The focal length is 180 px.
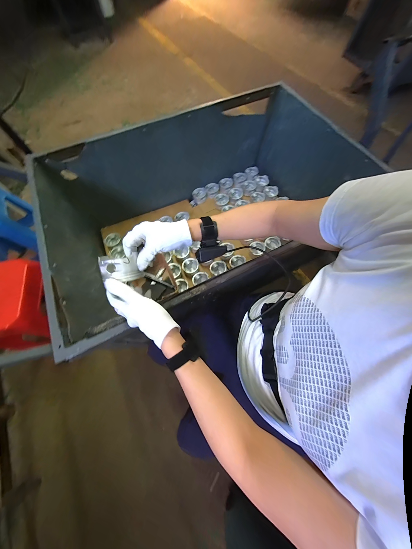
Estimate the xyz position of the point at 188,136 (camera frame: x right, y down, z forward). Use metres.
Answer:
(-0.081, -0.633, 0.818)

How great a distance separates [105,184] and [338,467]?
1.05m

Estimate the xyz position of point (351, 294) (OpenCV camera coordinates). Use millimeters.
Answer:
(158, 22, 195)

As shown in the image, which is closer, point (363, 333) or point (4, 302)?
point (363, 333)

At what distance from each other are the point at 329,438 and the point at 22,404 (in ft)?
4.47

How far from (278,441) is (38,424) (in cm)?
121.9

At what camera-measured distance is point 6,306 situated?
0.67 metres

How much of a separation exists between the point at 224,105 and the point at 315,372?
986 millimetres

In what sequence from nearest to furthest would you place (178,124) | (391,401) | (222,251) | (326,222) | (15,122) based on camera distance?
1. (391,401)
2. (326,222)
3. (222,251)
4. (178,124)
5. (15,122)

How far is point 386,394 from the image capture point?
5.77 inches

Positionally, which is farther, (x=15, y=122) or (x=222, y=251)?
(x=15, y=122)

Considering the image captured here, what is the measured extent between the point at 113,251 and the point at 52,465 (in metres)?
1.05

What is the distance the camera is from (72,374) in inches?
38.55

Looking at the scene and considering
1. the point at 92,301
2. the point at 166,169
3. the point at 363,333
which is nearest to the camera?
the point at 363,333

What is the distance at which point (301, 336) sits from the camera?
9.22 inches

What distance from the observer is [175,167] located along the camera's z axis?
91.5cm

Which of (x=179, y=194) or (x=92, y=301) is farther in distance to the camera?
(x=179, y=194)

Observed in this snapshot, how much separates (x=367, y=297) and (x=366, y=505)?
0.562 feet

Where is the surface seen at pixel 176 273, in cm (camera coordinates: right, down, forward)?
(-14.5, -0.5, 87.3)

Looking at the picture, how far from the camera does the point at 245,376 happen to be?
15.44 inches

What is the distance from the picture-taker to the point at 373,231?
18.3cm

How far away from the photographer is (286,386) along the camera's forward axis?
24.3 centimetres

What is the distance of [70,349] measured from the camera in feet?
1.28
